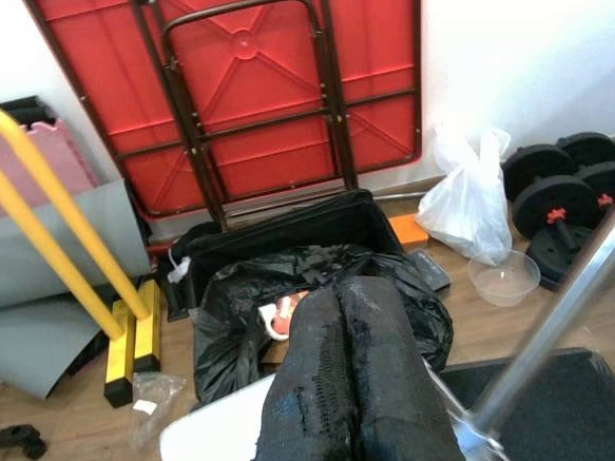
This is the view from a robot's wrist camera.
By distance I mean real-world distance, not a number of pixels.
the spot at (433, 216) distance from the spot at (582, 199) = 38 centimeters.
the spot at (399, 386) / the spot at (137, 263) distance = 116 centimeters.
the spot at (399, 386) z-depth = 7 centimeters.
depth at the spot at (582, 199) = 110 centimeters.
